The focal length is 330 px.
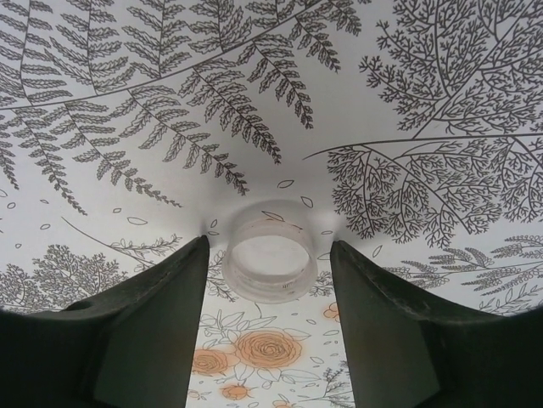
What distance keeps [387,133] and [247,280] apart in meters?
0.092

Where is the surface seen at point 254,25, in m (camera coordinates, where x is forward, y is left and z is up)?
(0.102, 0.006, 0.054)

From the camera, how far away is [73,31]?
10.5 cm

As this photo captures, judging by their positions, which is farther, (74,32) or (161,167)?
(161,167)

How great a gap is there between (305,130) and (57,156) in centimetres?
9.7

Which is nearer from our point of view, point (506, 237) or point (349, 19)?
point (349, 19)

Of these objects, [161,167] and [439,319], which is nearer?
[439,319]

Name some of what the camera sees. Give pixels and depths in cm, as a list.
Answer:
- white cap [270, 259]: 15.5 cm
- desk [407, 102]: 11.3 cm

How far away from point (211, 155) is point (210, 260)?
0.179ft

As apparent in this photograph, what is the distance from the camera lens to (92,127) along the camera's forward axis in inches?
4.82

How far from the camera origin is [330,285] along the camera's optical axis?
0.164 meters

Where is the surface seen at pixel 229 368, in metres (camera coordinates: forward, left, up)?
(0.209, 0.028, -0.104)

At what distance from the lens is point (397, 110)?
0.376 ft

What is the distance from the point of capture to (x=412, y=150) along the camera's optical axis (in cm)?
12.3

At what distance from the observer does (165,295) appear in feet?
0.296

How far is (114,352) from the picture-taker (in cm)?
6.2

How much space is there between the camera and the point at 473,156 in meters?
0.123

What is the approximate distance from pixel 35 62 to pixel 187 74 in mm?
51
